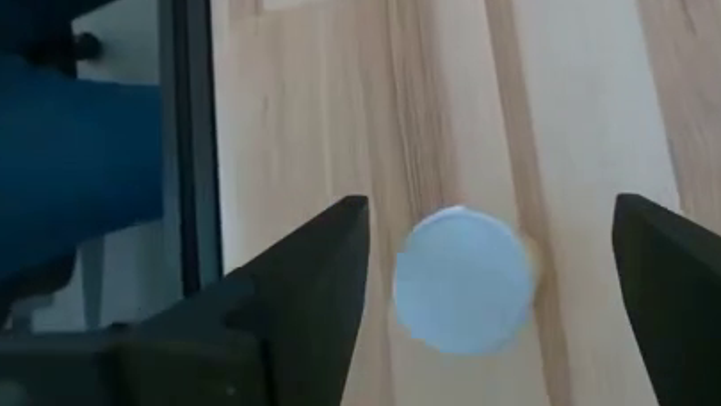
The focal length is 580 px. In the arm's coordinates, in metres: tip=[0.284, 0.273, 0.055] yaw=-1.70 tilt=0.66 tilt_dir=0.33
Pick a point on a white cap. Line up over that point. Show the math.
White cap: at (467, 269)
Going straight down, the gripper lands at: (484, 218)
Error right in the picture ~ -0.004 m
Error up in the picture ~ -0.010 m
Picture right, in the arm's axes = (cos(yaw), sin(yaw)) = (cos(-1.70), sin(-1.70)) = (-0.129, -0.992)
Picture up, in the arm's axes = (-sin(yaw), cos(yaw)) = (0.992, -0.129)
Move = error right * picture right + error up * picture up = -0.004 * (-0.129, -0.992) + (-0.010) * (0.992, -0.129) = (-0.009, 0.005) m
Target = tip + move = (0.284, 0.273) + (-0.009, 0.005) = (0.275, 0.278) m
Length of the move = sqrt((-0.009)**2 + 0.005**2) = 0.010 m
Lined up before moving (within 0.02 m)? 0.010 < 0.02, so yes
